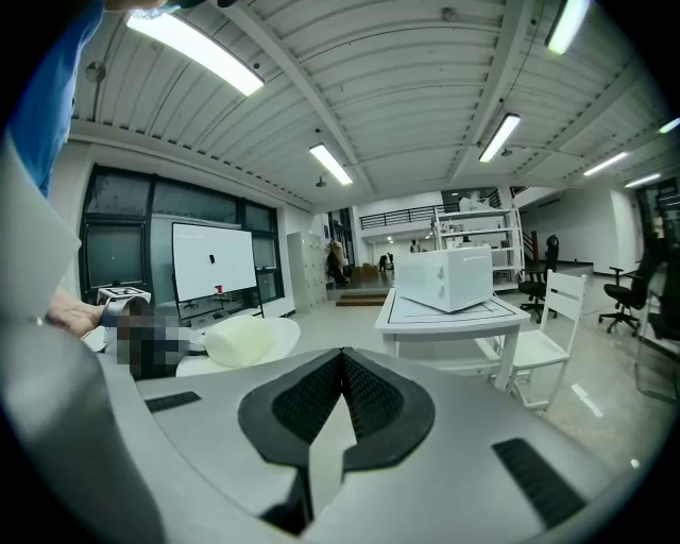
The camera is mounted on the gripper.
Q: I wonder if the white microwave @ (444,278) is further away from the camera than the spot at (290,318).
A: No.
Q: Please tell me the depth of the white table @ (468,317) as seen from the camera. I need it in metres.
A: 0.50
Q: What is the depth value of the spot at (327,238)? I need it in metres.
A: 5.48
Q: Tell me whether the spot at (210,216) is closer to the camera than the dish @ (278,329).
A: No.
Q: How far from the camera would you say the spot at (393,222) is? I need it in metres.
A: 5.17
